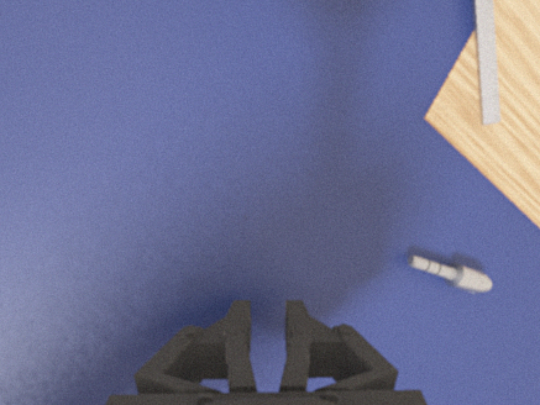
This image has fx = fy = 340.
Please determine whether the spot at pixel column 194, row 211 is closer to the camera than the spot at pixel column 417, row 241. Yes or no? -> Yes
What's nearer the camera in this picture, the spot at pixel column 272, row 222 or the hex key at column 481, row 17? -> spot at pixel column 272, row 222
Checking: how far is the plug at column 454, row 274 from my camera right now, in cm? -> 17.6
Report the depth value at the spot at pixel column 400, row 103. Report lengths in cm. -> 17.8
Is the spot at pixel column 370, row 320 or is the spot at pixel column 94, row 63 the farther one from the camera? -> spot at pixel column 370, row 320
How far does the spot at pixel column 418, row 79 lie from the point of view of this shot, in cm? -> 18.2
